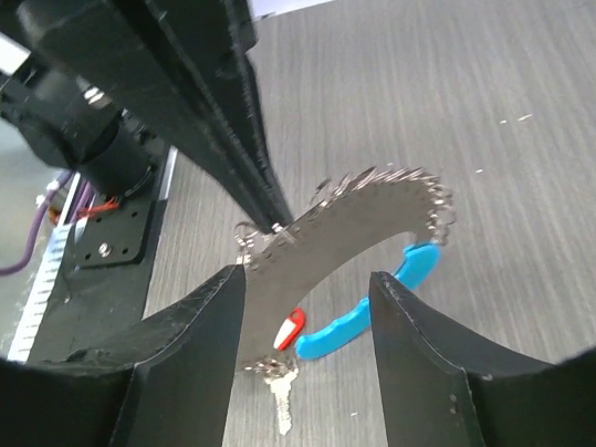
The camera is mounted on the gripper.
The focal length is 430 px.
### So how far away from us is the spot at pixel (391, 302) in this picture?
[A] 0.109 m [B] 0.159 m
A

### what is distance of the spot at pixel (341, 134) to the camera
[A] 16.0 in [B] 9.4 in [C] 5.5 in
A

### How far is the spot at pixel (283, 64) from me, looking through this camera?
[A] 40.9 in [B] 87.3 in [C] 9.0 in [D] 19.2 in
D

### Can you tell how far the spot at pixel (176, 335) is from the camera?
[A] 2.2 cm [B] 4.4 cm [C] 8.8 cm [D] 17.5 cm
C

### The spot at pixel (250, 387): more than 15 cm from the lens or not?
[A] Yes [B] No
A

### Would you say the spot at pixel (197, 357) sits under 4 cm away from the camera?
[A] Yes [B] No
B

